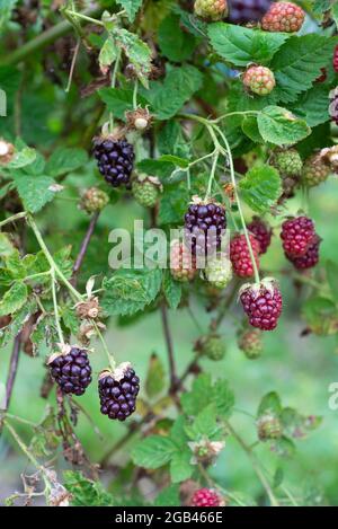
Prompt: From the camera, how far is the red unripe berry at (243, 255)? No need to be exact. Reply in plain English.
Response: The estimated depth of the red unripe berry at (243, 255) from the camera is 67 centimeters.

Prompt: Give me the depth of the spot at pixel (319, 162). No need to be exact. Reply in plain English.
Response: Relative to the camera, the spot at pixel (319, 162) sits at a depth of 69 centimeters.

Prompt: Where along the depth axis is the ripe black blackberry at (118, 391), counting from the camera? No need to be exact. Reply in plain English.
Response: From the lens, the ripe black blackberry at (118, 391) is about 64 centimeters away.

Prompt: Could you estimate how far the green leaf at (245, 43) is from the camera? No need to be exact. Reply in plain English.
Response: In this image, the depth of the green leaf at (245, 43) is roughly 67 centimeters.

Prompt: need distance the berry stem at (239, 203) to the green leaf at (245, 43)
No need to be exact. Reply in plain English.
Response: The distance separating the berry stem at (239, 203) and the green leaf at (245, 43) is roughly 8 centimeters.

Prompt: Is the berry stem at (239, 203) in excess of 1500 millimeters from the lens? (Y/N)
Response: N

